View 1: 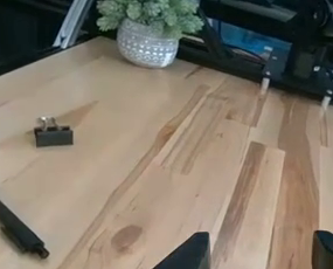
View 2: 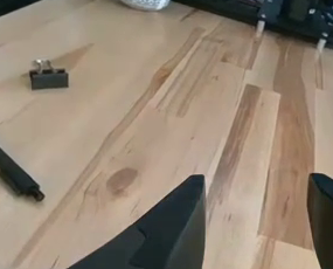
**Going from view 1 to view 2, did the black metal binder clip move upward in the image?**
Yes

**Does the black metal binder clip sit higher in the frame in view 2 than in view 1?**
Yes

